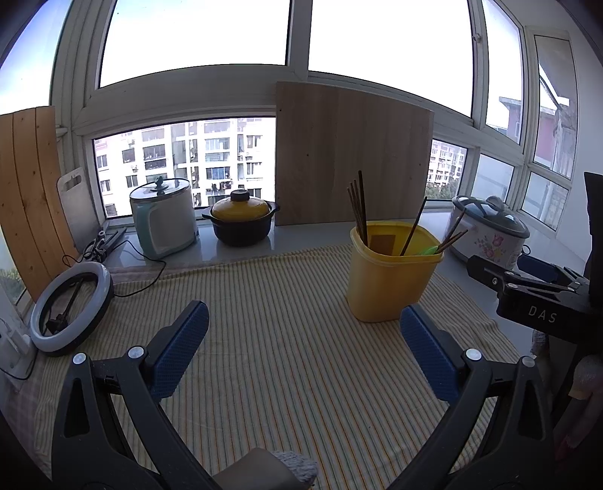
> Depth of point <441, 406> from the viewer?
approx. 21.4 cm
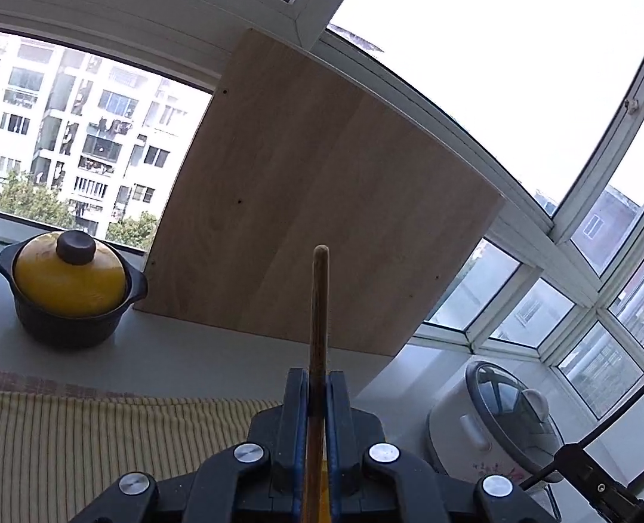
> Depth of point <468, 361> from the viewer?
approx. 99.3 cm
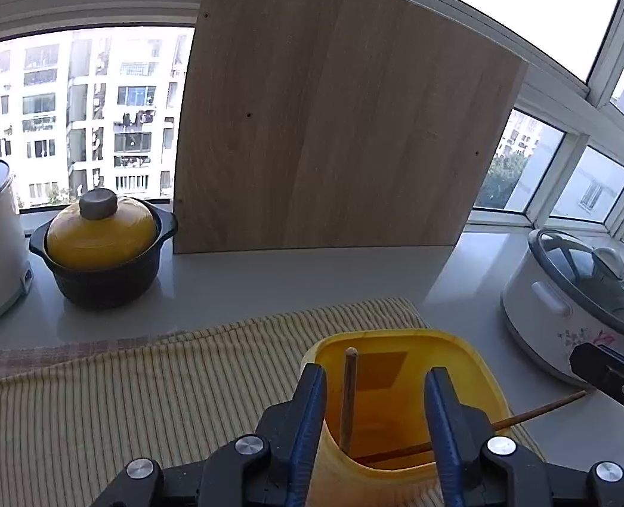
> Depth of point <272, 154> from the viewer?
approx. 49.0 cm
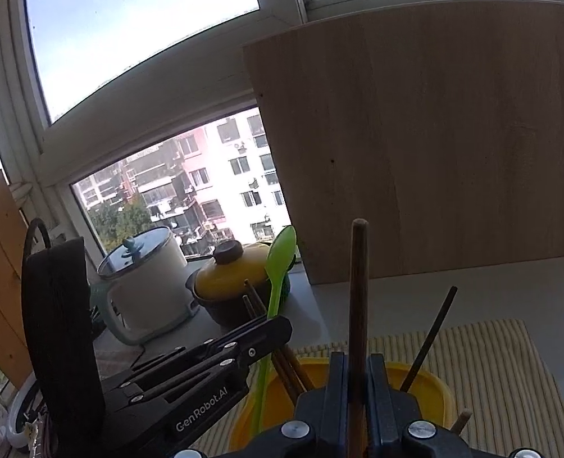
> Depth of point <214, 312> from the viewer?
approx. 53.2 cm
